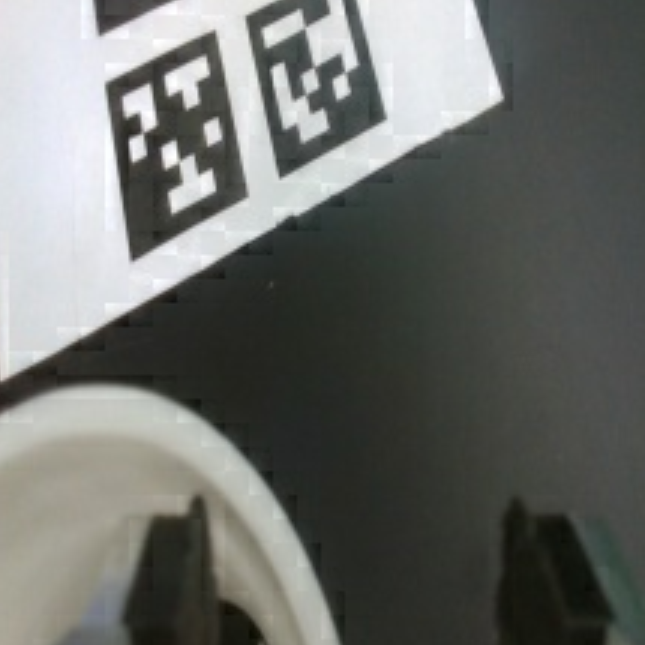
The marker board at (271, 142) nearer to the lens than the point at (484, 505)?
no

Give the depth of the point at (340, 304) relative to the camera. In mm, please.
Somewhere near 186 mm.

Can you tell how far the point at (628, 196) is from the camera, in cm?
About 19.8 cm.

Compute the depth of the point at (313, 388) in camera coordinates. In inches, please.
Close to 7.1 in.

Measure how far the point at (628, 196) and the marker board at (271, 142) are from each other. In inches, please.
Best guess: 5.9 in.

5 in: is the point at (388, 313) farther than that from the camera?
yes

